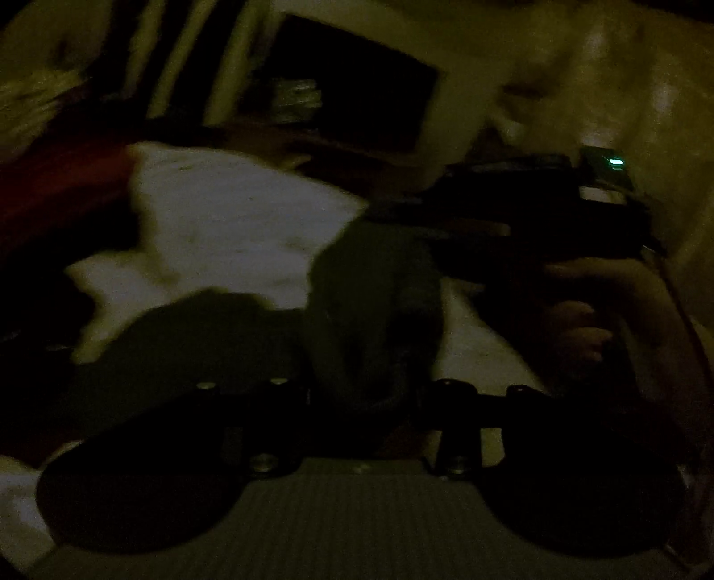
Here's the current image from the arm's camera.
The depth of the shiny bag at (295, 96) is 1.68 metres.
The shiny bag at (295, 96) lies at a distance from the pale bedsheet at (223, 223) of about 1.45 metres.
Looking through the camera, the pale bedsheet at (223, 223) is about 0.61 metres away.
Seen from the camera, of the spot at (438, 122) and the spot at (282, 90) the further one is the spot at (438, 122).
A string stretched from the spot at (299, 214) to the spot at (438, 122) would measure 1.95 metres.
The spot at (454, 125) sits 2.18 metres from the camera.
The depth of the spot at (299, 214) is 0.77 metres.
